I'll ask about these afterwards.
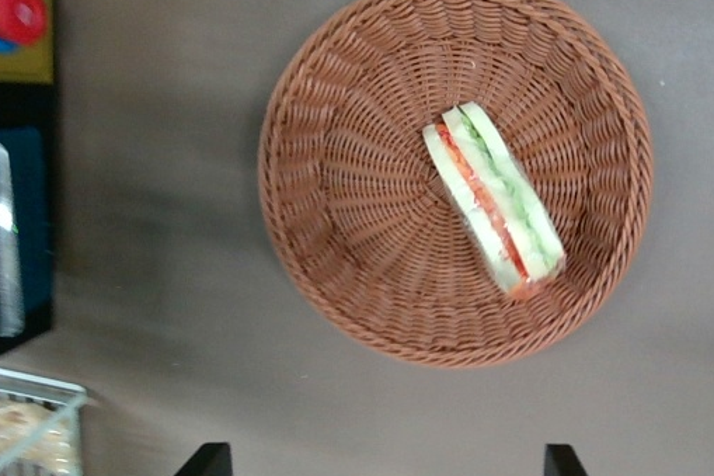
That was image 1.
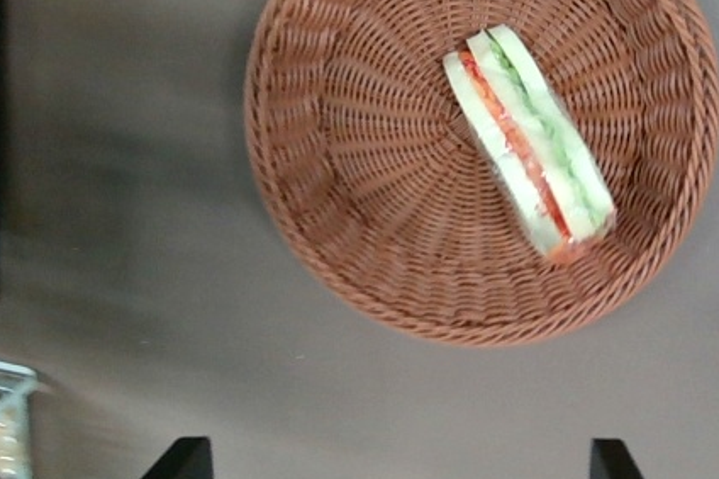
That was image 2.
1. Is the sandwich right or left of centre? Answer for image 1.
right
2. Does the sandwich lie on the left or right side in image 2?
right
